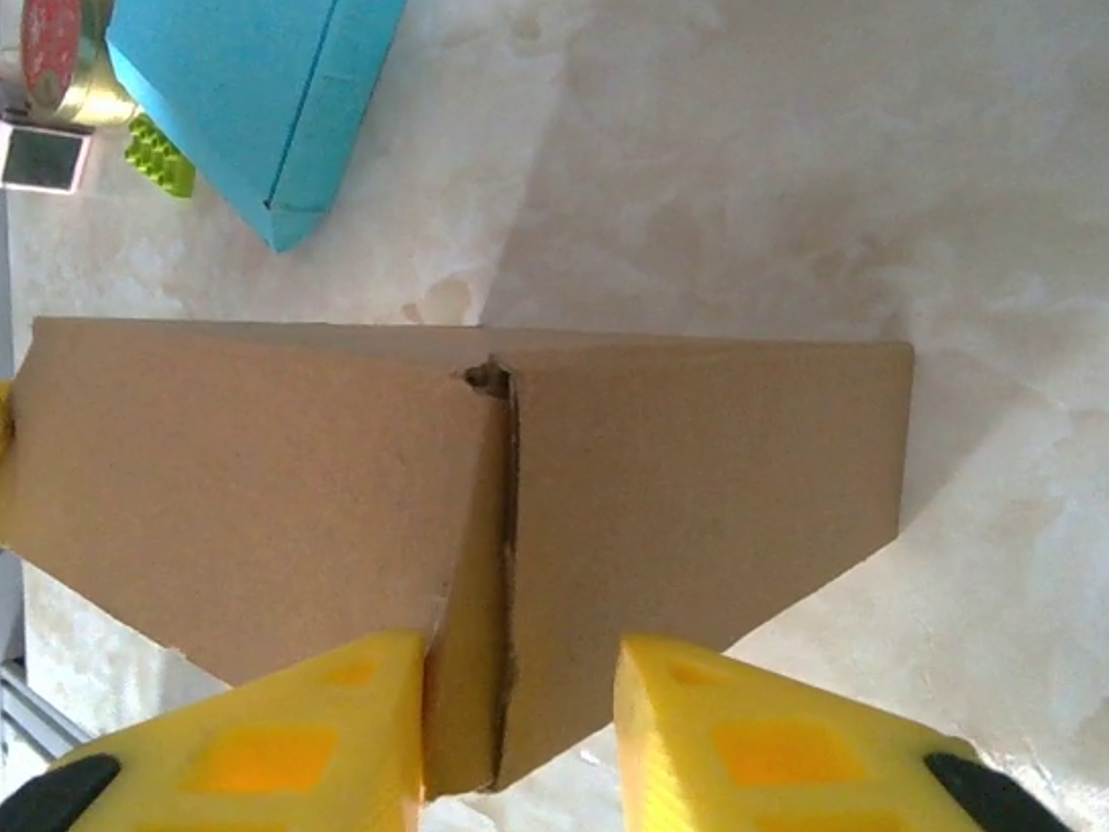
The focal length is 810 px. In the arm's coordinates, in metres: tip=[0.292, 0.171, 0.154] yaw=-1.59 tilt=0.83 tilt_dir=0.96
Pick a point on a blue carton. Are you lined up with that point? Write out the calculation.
Blue carton: pixel (257, 45)
Going straight down, the gripper lands at: (545, 664)
Error right in the picture: about -0.251 m
Error up in the picture: about 0.168 m
Picture right, in the arm's axes = (cos(yaw), sin(yaw)) = (cos(-1.59), sin(-1.59)) = (-0.019, -1.000)
Picture up, in the arm's axes = (-sin(yaw), cos(yaw)) = (1.000, -0.019)
Move = error right * picture right + error up * picture up = -0.251 * (-0.019, -1.000) + 0.168 * (1.000, -0.019) = (0.173, 0.248) m
New position = tip + move = (0.292, 0.171) + (0.173, 0.248) = (0.465, 0.419) m
Distance to move = sqrt(0.173^2 + 0.248^2) = 0.302 m
Lined up (within 0.02 m)? 0.302 >= 0.02, so no
